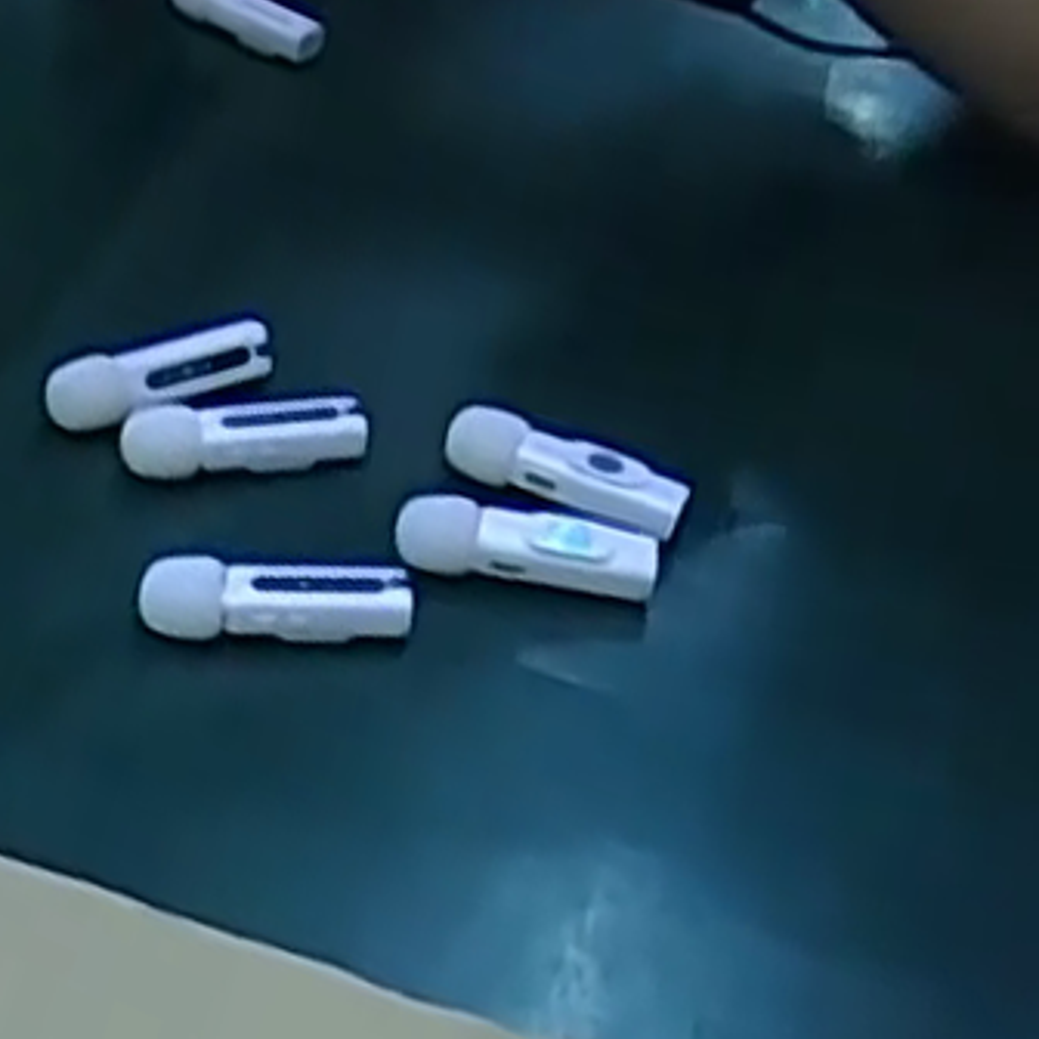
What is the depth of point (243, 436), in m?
0.525
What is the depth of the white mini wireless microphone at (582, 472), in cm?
52.4
